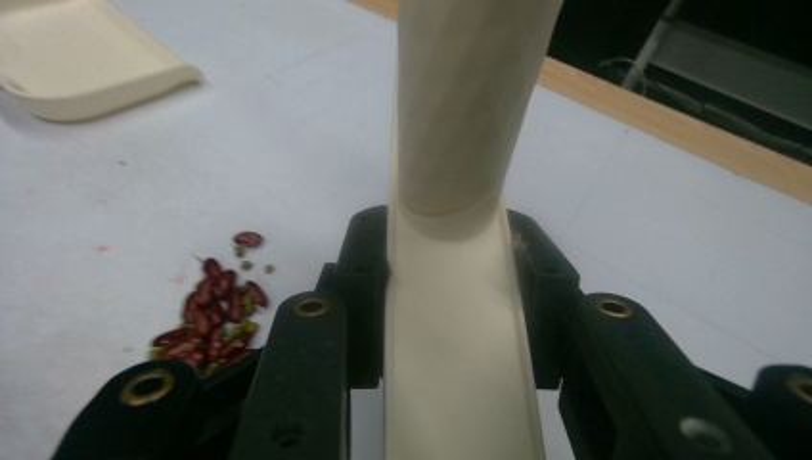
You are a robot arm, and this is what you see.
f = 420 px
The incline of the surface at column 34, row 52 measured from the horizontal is 1 deg.
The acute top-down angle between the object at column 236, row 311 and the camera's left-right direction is 76 deg.
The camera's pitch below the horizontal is 50 deg.
